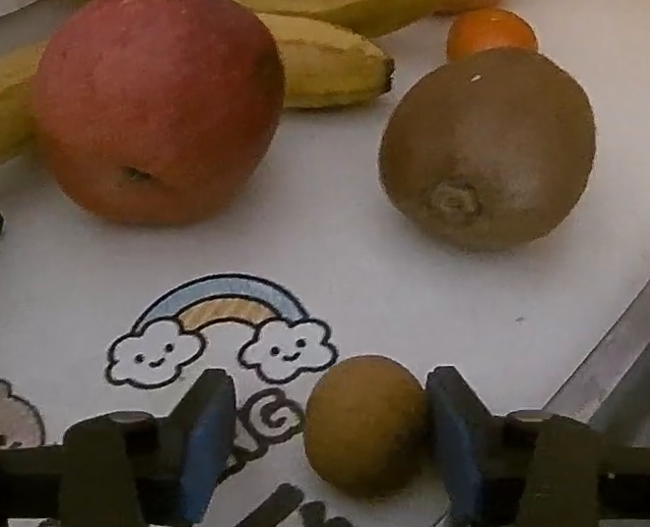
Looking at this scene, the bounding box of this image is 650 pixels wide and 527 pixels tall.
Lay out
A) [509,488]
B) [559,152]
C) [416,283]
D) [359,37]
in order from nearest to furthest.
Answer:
[509,488] → [559,152] → [416,283] → [359,37]

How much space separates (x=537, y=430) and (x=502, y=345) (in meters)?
0.084

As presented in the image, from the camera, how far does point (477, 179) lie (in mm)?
172

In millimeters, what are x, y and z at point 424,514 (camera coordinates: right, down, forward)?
(22, 55, 153)

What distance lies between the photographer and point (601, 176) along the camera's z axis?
0.221m

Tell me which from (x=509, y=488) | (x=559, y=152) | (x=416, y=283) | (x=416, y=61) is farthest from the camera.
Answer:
(x=416, y=61)

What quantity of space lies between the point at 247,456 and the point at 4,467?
3.38 inches

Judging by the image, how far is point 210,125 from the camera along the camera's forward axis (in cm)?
17.5

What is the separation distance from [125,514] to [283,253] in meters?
0.136

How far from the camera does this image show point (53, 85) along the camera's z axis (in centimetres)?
17.5

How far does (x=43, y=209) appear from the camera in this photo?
21.9 centimetres

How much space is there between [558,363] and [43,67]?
15.3 cm

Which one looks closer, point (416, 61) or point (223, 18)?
point (223, 18)

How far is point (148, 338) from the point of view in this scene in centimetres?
18.7

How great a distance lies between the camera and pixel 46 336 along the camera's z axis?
0.188 metres

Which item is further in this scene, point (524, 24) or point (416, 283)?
point (524, 24)

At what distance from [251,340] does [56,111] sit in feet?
0.252

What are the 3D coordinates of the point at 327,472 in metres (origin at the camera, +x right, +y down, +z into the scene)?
(0.000, 0.043, 0.149)

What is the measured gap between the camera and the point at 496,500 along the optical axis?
0.097 meters

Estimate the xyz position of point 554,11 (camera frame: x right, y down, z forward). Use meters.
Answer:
(0.097, -0.105, 0.286)

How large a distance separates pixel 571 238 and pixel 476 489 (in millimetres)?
123

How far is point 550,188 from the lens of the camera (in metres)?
0.174

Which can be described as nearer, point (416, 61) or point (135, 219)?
point (135, 219)
